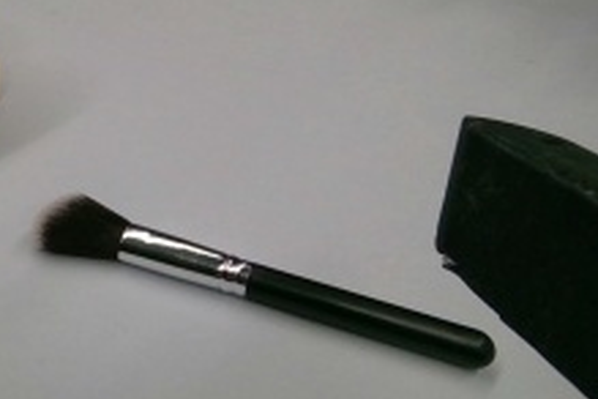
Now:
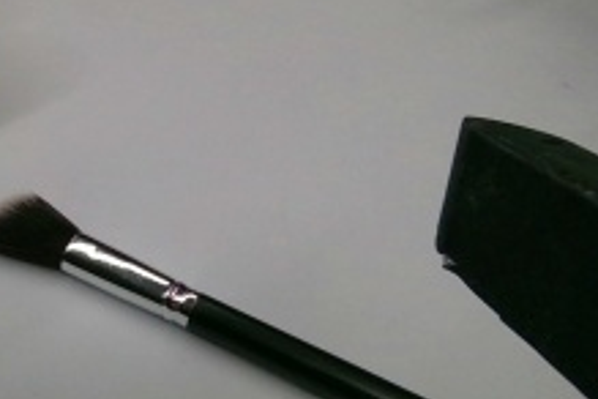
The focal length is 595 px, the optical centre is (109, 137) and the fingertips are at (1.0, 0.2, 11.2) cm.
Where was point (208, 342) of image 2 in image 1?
[266, 306]
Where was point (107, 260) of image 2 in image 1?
[162, 243]
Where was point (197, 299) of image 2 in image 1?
[251, 268]
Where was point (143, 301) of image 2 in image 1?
[200, 278]
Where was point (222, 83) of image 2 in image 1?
[227, 87]
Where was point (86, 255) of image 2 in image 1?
[141, 241]
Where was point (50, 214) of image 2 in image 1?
[100, 210]
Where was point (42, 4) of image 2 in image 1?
[46, 33]
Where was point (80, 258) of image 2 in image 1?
[136, 245]
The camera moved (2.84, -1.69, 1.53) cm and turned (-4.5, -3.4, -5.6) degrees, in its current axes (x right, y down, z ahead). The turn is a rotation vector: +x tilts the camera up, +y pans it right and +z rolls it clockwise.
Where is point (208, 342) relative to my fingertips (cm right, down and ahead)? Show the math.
Same point in image 1: (266, 306)
Lens distortion: small
Without the rotation = (266, 306) rotated by (4.5, 3.4, 5.6) degrees = (286, 275)
Parallax in x = 286 − 208 = 78 px
Pixels from centre = 286 − 109 = 177 px
Depth = (focal length × move right − pixels from centre × move ahead) ÷ parallax = (595 × 2.84 − 177 × 1.53) ÷ 78 = (1689.8 − 270.81) ÷ 78 = 1418.99 ÷ 78 = 18.2 cm
Right of the camera = (x − centre x) × depth ÷ focal length = (208 − 109) × 18.2 ÷ 595 = 3.0 cm
Down from the camera = (y − centre y) × depth ÷ focal length = (342 − 137) × 18.2 ÷ 595 = 6.3 cm
From the fingertips = (right, down, depth) − fingertips = (3.0, 6.3, 18.2) − (1.0, 0.2, 11.2) = (2.0, 6.1, 7.0) cm
Between the fingers? no
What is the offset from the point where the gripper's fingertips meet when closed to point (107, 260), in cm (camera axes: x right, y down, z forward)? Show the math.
Same point in image 1: (162, 243)
Lens distortion: small
Without the rotation = (162, 243) rotated by (4.5, 3.4, 5.6) degrees = (189, 202)
Parallax in x = 189 − 107 = 82 px
Pixels from centre = 189 − 109 = 80 px
Depth = (focal length × move right − pixels from centre × move ahead) ÷ parallax = (595 × 2.84 − 80 × 1.53) ÷ 82 = (1689.8 − 122.4) ÷ 82 = 1567.4 ÷ 82 = 19.1 cm
Right of the camera = (x − centre x) × depth ÷ focal length = (107 − 109) × 19.1 ÷ 595 = -0.1 cm
Down from the camera = (y − centre y) × depth ÷ focal length = (260 − 137) × 19.1 ÷ 595 = 3.9 cm
From the fingertips = (right, down, depth) − fingertips = (-0.1, 3.9, 19.1) − (1.0, 0.2, 11.2) = (-1.1, 3.7, 7.9) cm
Between the fingers? no
